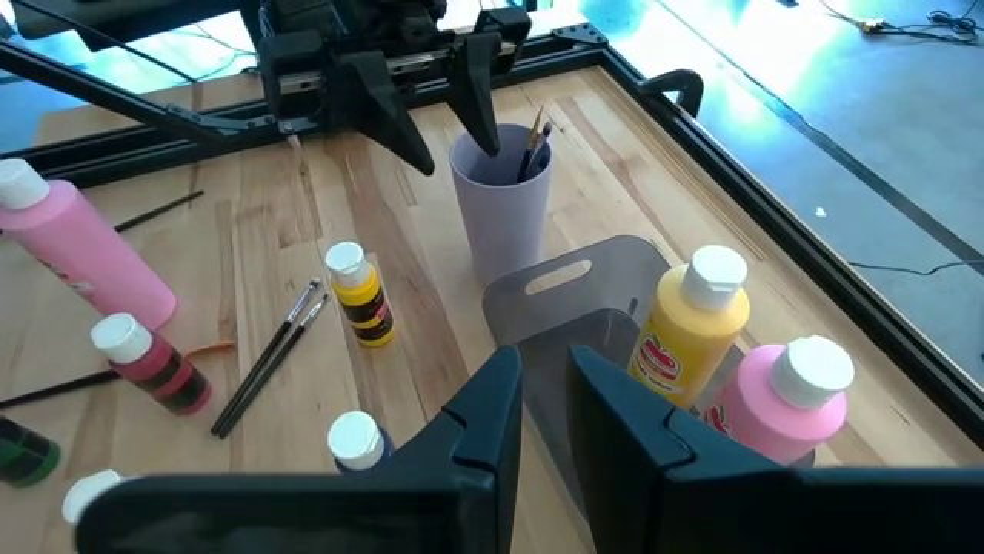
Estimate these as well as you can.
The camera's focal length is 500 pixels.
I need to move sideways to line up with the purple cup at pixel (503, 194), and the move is 0.010 m left.
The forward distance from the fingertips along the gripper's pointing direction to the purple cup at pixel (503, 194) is 0.245 m.
